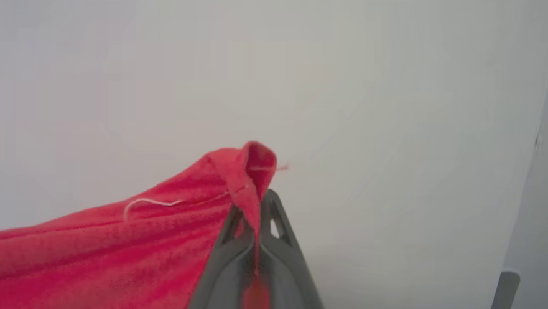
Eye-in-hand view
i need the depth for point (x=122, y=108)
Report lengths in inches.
13.3 in
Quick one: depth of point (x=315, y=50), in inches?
12.8 in
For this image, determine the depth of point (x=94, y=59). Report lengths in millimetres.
325 mm
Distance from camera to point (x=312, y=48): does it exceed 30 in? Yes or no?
no
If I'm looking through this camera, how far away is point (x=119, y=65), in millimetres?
326 mm
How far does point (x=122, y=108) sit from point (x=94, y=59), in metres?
0.062 m
